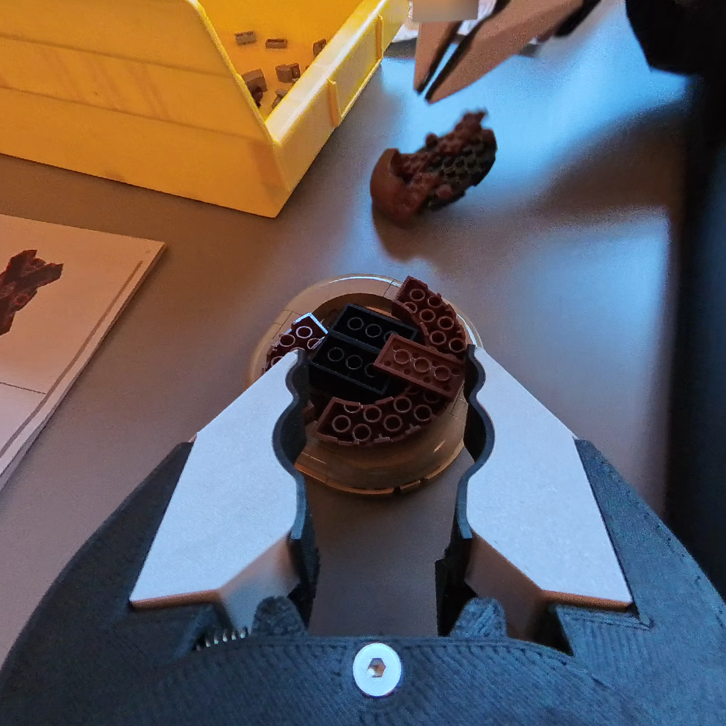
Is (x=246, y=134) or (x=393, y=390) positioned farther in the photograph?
(x=246, y=134)

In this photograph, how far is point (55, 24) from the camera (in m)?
0.181

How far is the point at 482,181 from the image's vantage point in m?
0.250

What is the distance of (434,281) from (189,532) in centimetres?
17.1

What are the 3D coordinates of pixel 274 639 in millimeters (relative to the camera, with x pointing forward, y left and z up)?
(51, 11, -37)

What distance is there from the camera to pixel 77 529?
0.521ft

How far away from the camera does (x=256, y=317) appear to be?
20.7 cm

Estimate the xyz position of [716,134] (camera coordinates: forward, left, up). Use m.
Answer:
(0.231, -0.208, 0.132)

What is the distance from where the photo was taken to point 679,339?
0.177 m

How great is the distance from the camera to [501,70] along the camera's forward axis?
1.027 ft

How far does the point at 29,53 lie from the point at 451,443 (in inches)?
9.96

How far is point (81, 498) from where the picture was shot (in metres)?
0.165

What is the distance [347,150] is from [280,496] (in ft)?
0.830

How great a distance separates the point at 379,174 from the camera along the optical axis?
0.230 meters

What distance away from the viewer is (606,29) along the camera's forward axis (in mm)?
339

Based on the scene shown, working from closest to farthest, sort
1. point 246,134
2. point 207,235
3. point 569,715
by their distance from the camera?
point 569,715 → point 246,134 → point 207,235

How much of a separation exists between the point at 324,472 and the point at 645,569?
0.362 ft

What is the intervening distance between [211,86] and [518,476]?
0.629 ft

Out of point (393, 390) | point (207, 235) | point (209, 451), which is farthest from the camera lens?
point (207, 235)

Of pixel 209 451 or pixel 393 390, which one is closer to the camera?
pixel 209 451

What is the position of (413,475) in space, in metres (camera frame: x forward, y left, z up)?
(0.149, -0.020, -0.044)

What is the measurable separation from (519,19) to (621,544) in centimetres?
17.9

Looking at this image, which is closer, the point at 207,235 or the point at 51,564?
the point at 51,564
